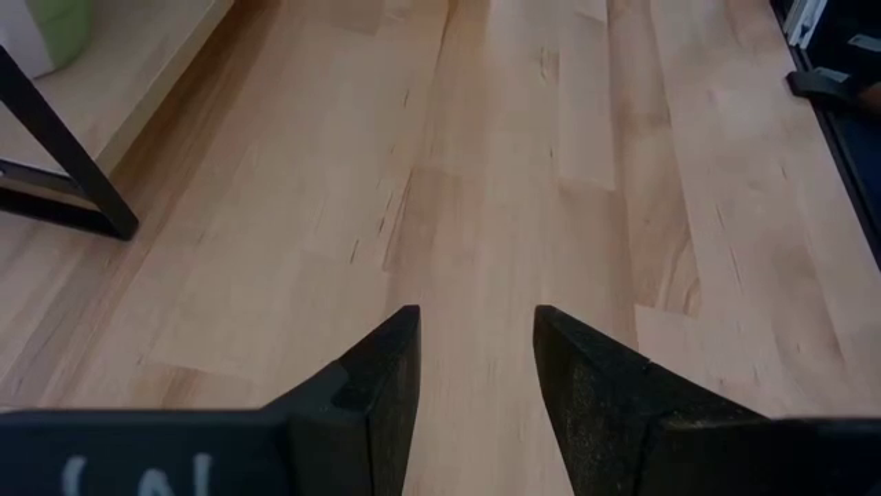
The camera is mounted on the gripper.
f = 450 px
- lateral correction for the green mug: left
- lateral correction for the black-framed rack at pixel (112,221): left
- tool tip to the black-framed rack at pixel (112,221) along axis: 8.9 centimetres
- tool-frame up/down offset to the green mug: up by 8.0 centimetres
- jaw tips to the green mug forward along the gripper's axis: 9.8 centimetres
